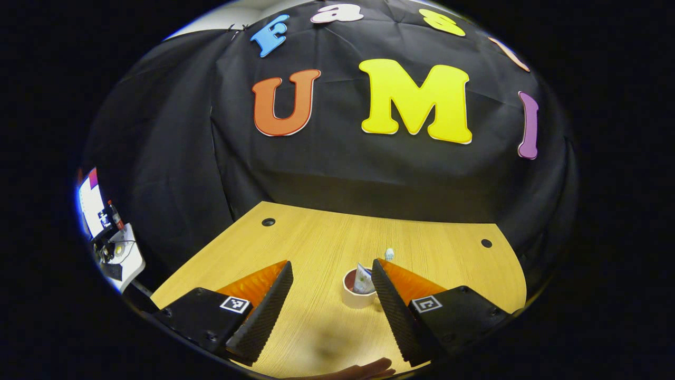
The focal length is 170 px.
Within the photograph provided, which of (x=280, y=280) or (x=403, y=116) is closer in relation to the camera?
(x=280, y=280)

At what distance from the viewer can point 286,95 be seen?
455mm

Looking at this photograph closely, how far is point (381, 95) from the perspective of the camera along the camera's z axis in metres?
0.385

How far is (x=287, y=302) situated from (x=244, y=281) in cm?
26.3

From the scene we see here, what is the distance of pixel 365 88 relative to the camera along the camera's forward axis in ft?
1.283

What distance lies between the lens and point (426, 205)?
19.22 inches

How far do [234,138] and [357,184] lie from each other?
535 millimetres

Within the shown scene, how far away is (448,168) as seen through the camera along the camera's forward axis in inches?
16.20

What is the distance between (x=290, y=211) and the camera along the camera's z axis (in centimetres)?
61.3

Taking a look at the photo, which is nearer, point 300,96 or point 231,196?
point 300,96

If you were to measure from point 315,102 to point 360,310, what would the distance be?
62.3 centimetres

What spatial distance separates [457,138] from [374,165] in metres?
0.276

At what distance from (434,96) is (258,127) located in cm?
59.0

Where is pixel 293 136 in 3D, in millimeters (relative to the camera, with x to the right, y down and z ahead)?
(-137, -211, 509)

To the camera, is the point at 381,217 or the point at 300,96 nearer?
the point at 300,96

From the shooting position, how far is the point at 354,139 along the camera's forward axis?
463 millimetres

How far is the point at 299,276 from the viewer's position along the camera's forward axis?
34.6cm

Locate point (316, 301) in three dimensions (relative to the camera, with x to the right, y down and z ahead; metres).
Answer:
(-0.039, 0.252, 0.283)

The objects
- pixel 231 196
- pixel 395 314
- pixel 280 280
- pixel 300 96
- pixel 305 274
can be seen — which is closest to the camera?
pixel 395 314

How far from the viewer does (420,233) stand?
47.0cm

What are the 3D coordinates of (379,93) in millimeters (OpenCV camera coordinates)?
(123, -320, 384)

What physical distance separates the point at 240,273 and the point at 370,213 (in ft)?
1.485

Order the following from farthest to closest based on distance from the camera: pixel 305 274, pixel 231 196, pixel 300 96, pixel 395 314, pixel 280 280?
pixel 231 196, pixel 300 96, pixel 305 274, pixel 280 280, pixel 395 314
